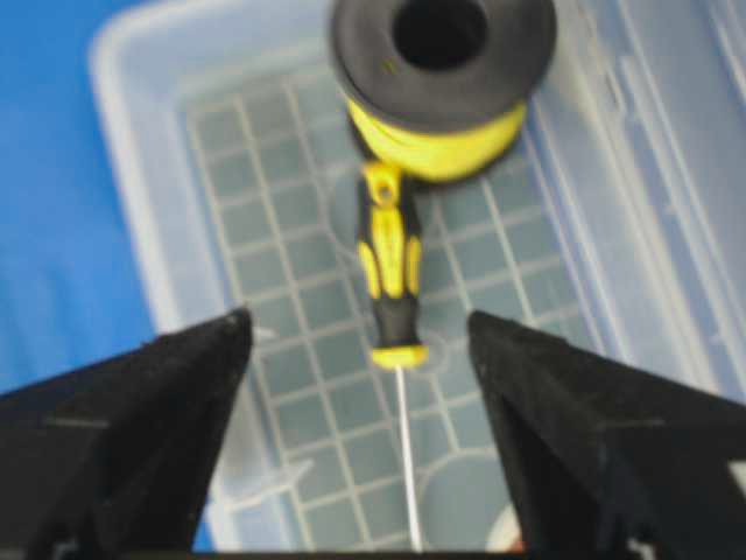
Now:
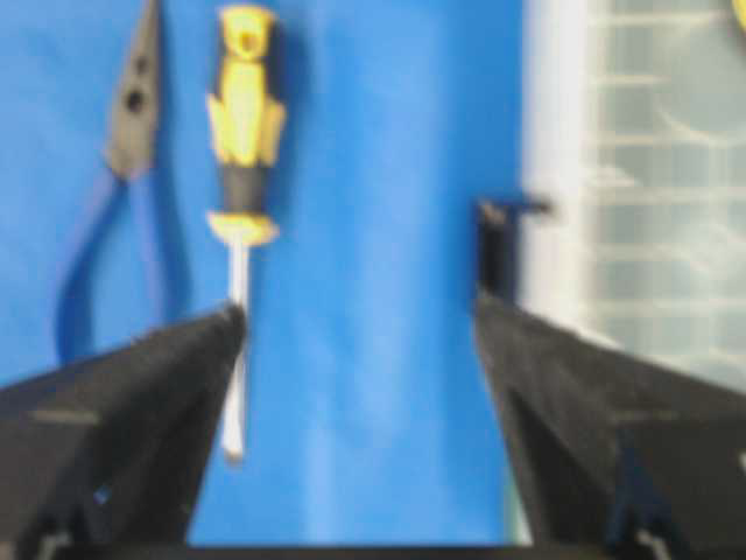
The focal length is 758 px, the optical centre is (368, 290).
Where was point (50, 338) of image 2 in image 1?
out of view
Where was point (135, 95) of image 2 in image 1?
out of view
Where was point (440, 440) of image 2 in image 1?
out of view
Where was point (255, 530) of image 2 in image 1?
out of view
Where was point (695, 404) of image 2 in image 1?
on the gripper
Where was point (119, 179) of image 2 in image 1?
out of view
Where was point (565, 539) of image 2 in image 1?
on the gripper
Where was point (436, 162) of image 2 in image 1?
hidden
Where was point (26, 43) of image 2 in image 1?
out of view
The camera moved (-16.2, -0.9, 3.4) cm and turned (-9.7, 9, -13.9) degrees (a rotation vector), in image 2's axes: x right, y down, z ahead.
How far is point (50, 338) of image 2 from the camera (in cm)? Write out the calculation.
In image 1: out of view, so can't triangulate
Depth by eye ~ 29.7 cm
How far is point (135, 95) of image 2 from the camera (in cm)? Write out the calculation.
In image 1: out of view, so can't triangulate
Depth by eye ~ 28.2 cm
